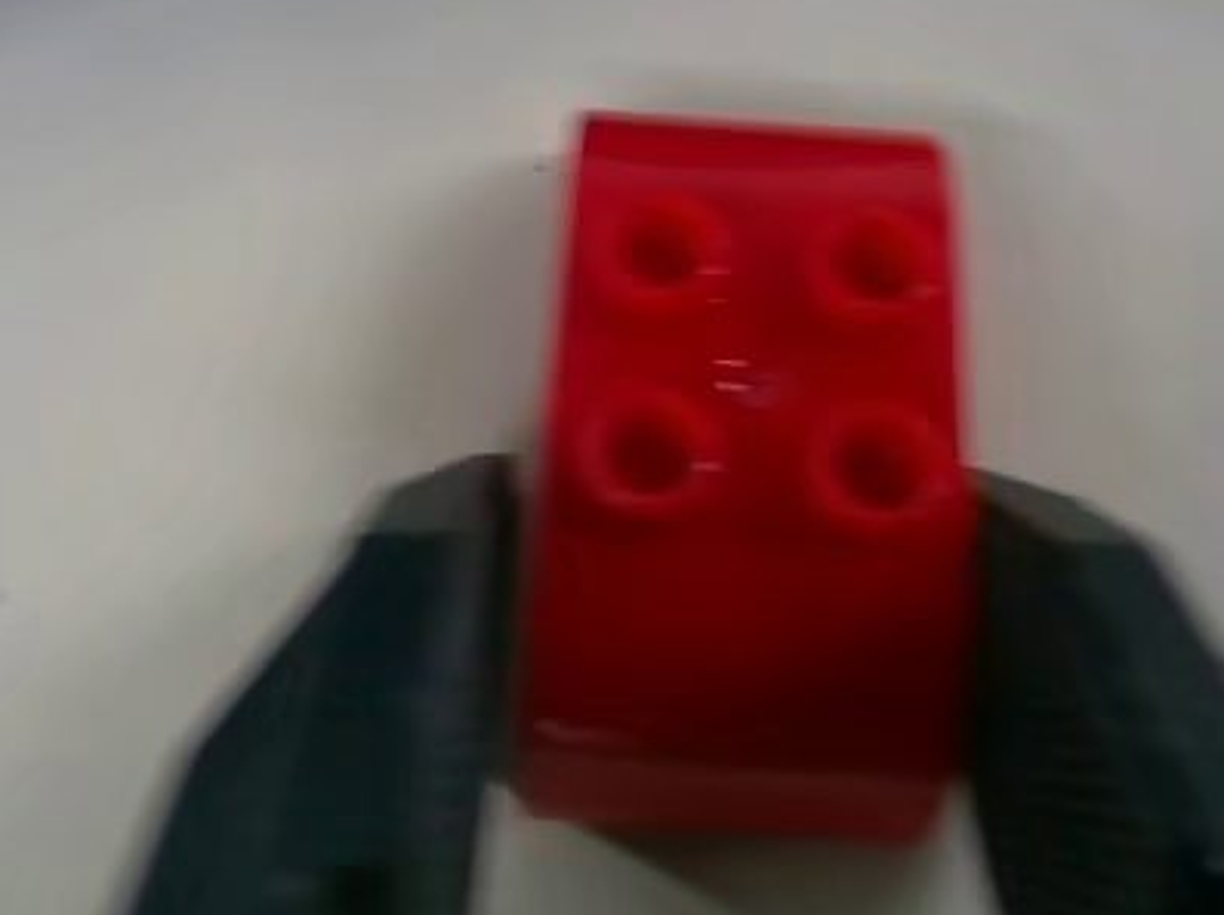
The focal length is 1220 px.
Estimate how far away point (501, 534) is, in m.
0.092
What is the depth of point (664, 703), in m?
0.087
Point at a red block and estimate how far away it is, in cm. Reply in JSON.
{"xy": [750, 531], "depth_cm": 8.7}
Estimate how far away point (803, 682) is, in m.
0.086
